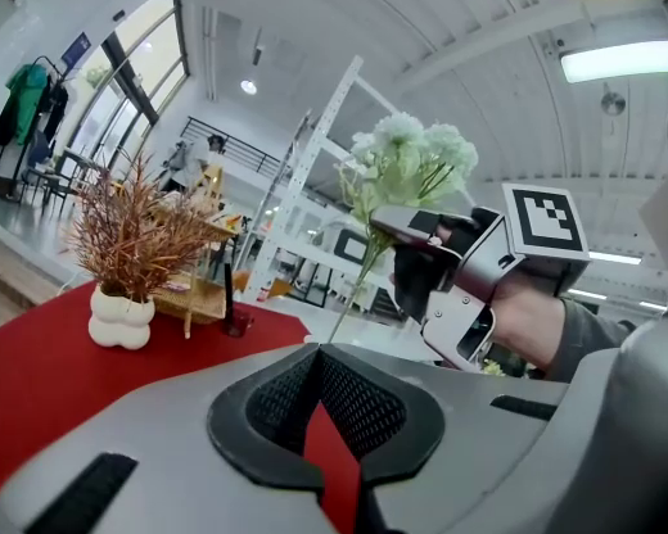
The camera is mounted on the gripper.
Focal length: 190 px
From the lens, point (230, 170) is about one hundred ninety-four inches away.
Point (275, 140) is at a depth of two hundred ten inches.
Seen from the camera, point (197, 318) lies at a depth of twelve inches.
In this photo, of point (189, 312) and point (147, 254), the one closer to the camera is point (147, 254).
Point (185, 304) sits eleven inches from the camera.
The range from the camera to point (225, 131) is one hundred seventy-nine inches.
